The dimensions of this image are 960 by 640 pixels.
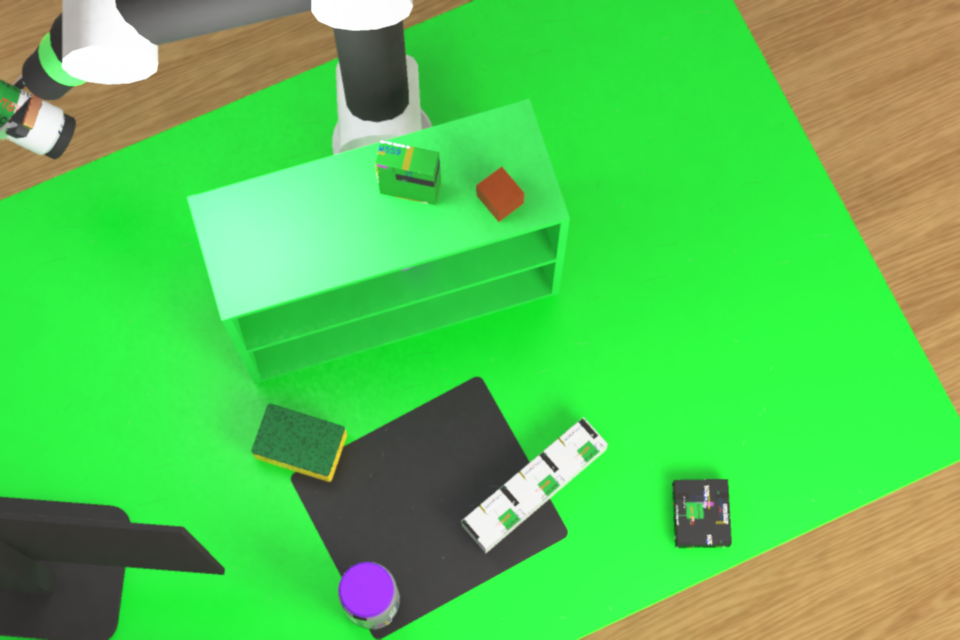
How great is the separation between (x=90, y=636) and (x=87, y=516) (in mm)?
148

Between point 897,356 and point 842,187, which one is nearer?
point 897,356

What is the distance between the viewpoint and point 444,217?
2.07 m

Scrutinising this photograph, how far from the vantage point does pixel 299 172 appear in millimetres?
2082

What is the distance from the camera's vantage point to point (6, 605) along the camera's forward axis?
224.3 centimetres

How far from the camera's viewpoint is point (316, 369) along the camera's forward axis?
233.3 cm

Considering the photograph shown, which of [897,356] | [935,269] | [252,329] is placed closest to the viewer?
[252,329]

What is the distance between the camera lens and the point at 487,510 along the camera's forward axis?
2245 millimetres

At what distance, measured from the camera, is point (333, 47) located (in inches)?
134.31

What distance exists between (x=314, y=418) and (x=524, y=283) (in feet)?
1.06

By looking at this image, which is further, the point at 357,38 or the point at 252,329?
the point at 252,329

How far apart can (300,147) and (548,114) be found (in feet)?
1.08

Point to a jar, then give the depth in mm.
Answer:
(46, 126), 2201 mm

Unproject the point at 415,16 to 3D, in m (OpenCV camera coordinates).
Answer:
(-0.121, -0.568, 3.428)

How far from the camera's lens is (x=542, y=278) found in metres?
2.35

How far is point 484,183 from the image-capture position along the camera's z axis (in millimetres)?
2041

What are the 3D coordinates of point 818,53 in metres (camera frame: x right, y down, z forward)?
(0.630, -0.496, 3.407)

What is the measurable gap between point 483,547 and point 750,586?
102.5 centimetres
